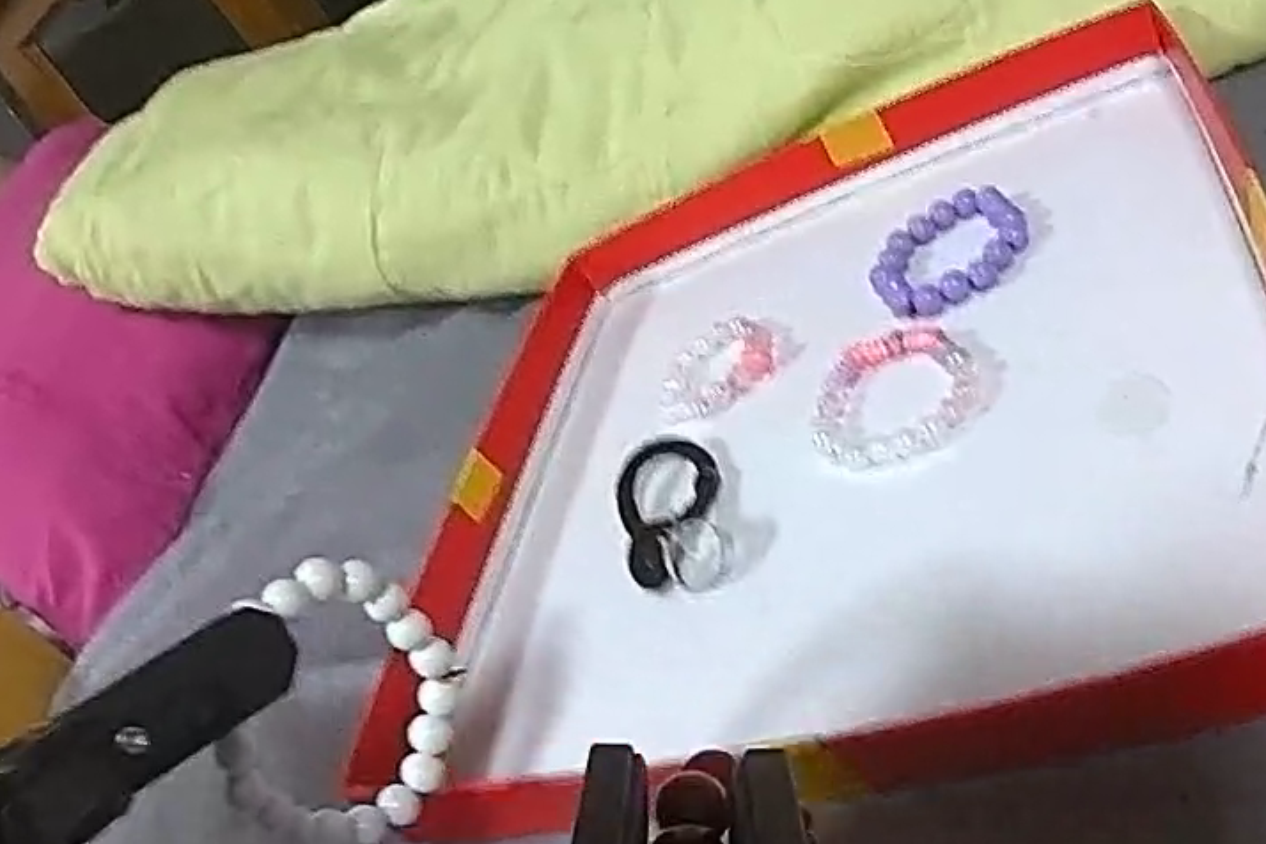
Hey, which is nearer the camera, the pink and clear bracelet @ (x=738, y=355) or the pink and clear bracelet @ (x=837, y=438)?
I'd say the pink and clear bracelet @ (x=837, y=438).
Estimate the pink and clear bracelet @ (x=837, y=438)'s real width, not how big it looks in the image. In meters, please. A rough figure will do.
roughly 0.05 metres
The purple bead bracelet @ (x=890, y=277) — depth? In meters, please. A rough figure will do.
Estimated at 0.35 metres.
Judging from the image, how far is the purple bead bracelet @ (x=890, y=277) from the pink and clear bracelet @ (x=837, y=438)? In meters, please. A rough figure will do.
Just about 0.07 metres.
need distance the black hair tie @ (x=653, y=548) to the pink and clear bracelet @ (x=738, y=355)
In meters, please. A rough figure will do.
approx 0.09 metres
